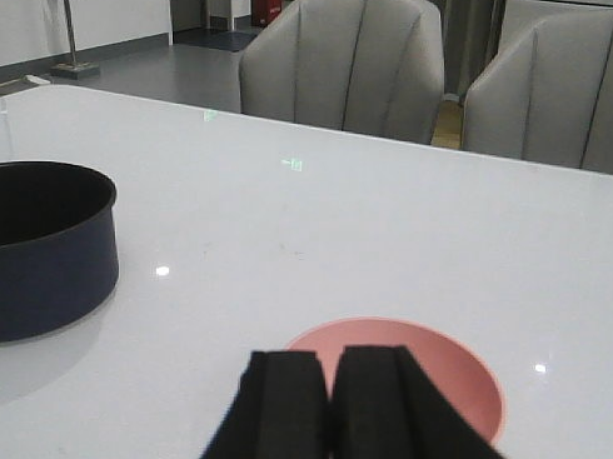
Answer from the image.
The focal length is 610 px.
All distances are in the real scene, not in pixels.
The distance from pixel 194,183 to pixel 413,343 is 16.9 inches.
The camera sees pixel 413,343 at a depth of 16.2 inches.
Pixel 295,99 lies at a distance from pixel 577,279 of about 39.0 inches.
